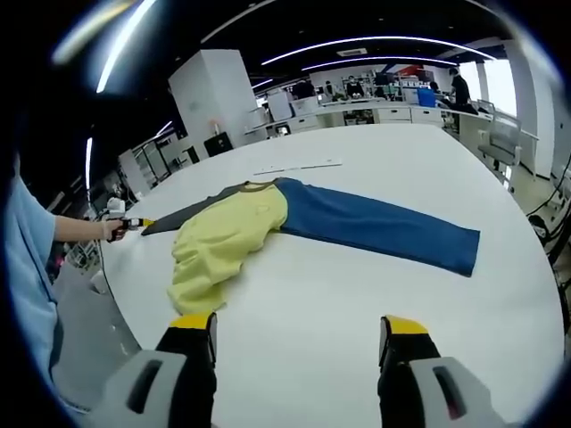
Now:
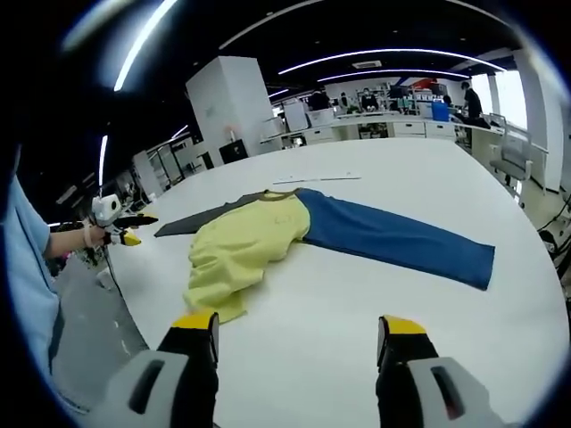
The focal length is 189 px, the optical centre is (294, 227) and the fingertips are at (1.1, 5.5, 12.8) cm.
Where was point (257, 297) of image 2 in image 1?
[236, 289]
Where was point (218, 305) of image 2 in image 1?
[198, 298]
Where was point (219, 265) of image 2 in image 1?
[199, 259]
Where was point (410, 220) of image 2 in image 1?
[388, 205]
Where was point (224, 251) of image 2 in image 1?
[204, 244]
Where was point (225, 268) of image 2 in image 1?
[204, 262]
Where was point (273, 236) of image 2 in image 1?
[251, 227]
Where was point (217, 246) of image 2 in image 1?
[198, 240]
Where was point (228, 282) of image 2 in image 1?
[208, 275]
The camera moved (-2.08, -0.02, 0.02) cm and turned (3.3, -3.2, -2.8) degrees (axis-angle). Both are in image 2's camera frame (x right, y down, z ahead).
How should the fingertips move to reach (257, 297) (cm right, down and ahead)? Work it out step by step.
Same point in image 1: (236, 289)
Lens distortion: too large to triangulate
Estimated depth ≈ 23.9 cm
Right of the camera ≈ -5.1 cm
Down from the camera ≈ 9.6 cm
From the fingertips = (right, down, depth) - fingertips = (-5.1, 9.6, 23.9) - (1.1, 5.5, 12.8) = (-6.2, 4.1, 11.1) cm
Between the fingers? no
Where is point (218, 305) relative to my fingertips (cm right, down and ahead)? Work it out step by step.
Same point in image 1: (198, 298)
Lens distortion: too large to triangulate
Estimated depth ≈ 22.4 cm
Right of the camera ≈ -10.4 cm
Down from the camera ≈ 10.6 cm
From the fingertips = (right, down, depth) - fingertips = (-10.4, 10.6, 22.4) - (1.1, 5.5, 12.8) = (-11.5, 5.1, 9.6) cm
Between the fingers? no
